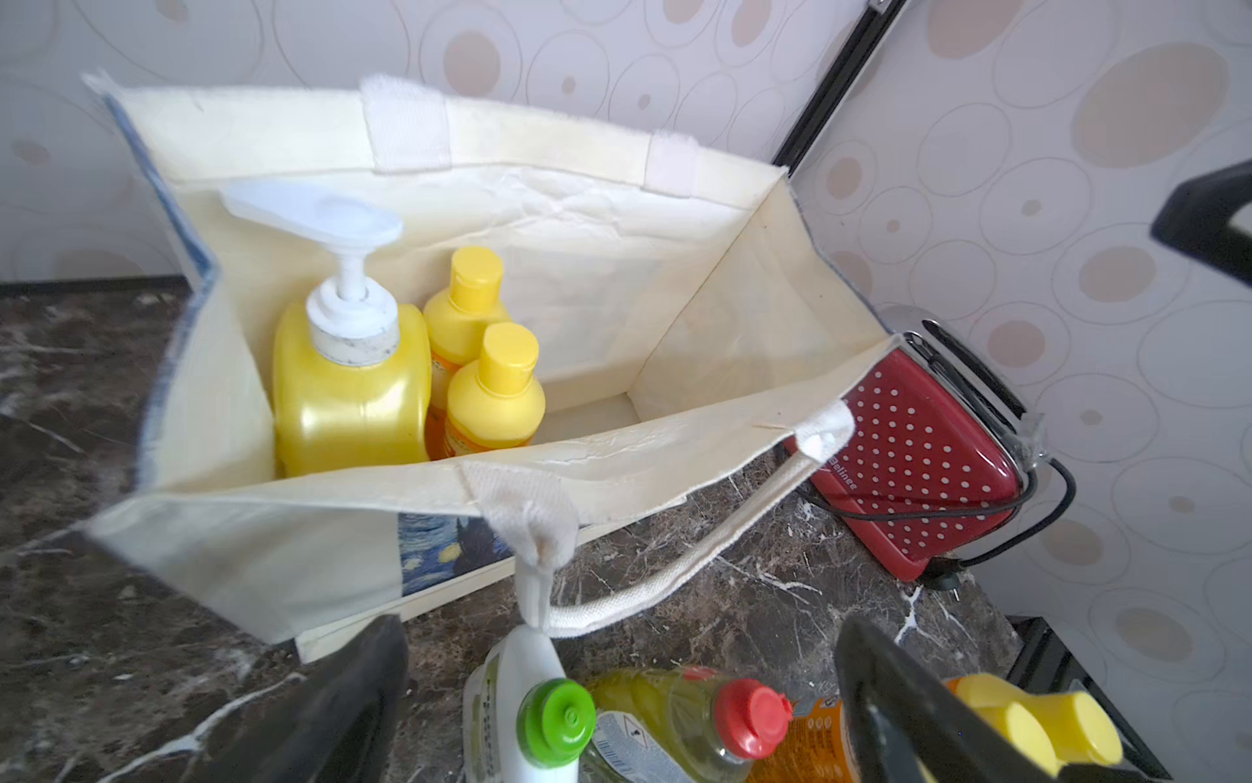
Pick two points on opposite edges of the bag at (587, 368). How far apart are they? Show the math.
Actual size ≈ 30.6 cm
Edges: (164, 368), (868, 368)
Size in the image = 868 - 164 = 704 px
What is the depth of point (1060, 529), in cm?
57.6
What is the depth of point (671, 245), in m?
0.340
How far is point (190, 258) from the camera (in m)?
0.130
